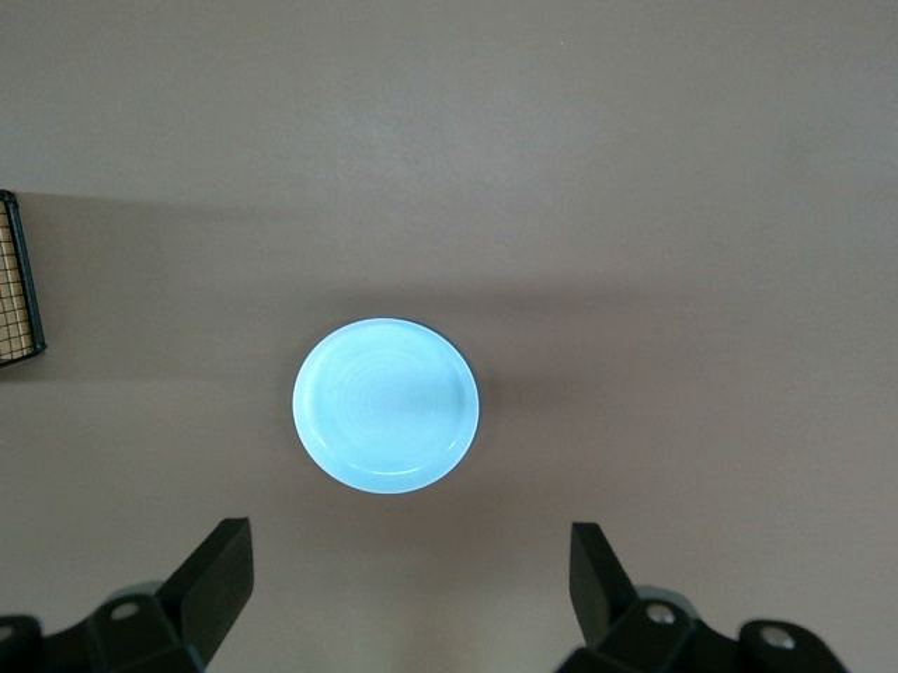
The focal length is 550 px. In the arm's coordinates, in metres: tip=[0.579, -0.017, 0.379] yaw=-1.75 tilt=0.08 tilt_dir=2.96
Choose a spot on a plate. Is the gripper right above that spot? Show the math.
Plate: at (385, 391)
Going straight down, the gripper lands at: (437, 324)
Offset right in the image ~ -0.056 m
Offset up in the image ~ -0.069 m
Image right, in the arm's axes = (cos(yaw), sin(yaw)) = (cos(-1.75), sin(-1.75)) = (-0.178, -0.984)
Image up, in the arm's axes = (-sin(yaw), cos(yaw)) = (0.984, -0.178)
Move = offset right * image right + offset up * image up = -0.056 * (-0.178, -0.984) + (-0.069) * (0.984, -0.178) = (-0.058, 0.067) m
Goal = tip + move = (0.579, -0.017) + (-0.058, 0.067) = (0.521, 0.050) m
Distance to move = sqrt((-0.058)**2 + 0.067**2) = 0.089 m
Lined up (within 0.02 m)? 0.089 >= 0.02, so no
